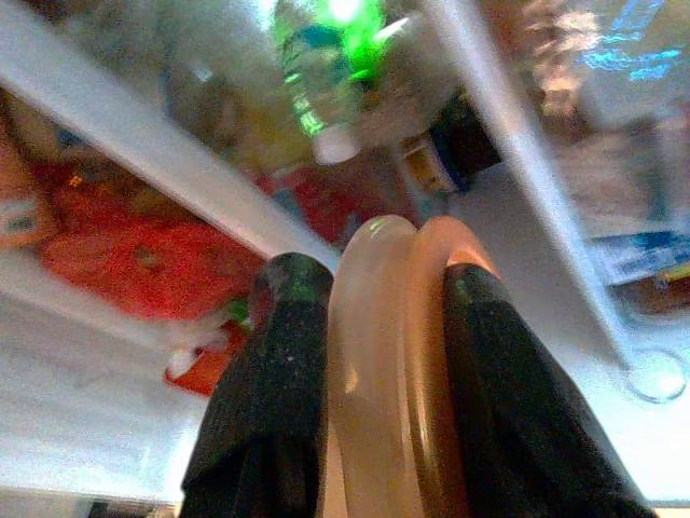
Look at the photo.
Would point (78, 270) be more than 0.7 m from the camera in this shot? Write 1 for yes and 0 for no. 0
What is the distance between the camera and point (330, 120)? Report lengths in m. Point (330, 120) sits about 0.360 m away.
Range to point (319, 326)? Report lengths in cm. Roughly 7.4 cm.
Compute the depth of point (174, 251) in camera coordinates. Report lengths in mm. 357 mm, roughly.
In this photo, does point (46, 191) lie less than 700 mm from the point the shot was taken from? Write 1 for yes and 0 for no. 1
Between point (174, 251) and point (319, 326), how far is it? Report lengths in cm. Close to 31.5 cm.
